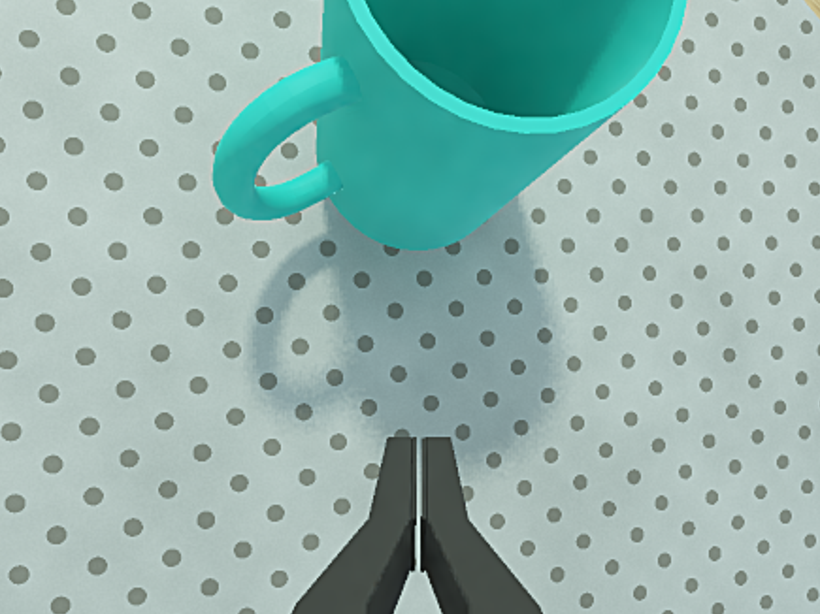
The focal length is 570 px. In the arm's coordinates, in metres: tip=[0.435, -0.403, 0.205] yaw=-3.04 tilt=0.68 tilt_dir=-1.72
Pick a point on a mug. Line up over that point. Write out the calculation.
Mug: pixel (477, 12)
Where the gripper would land if lowered vertically: (359, 416)
Offset right in the picture: about 0.032 m
Offset up in the picture: about 0.132 m
Picture right, in the arm's axes = (cos(yaw), sin(yaw)) = (cos(-3.04), sin(-3.04)) = (-0.995, -0.101)
Picture up, in the arm's axes = (-sin(yaw), cos(yaw)) = (0.101, -0.995)
Move = offset right * picture right + offset up * picture up = 0.032 * (-0.995, -0.101) + 0.132 * (0.101, -0.995) = (-0.019, -0.135) m
Goal = tip + move = (0.435, -0.403) + (-0.019, -0.135) = (0.416, -0.538) m
Distance to move = sqrt((-0.019)^2 + (-0.135)^2) = 0.136 m
Lined up to begin with (within 0.02 m)? 0.136 >= 0.02, so no
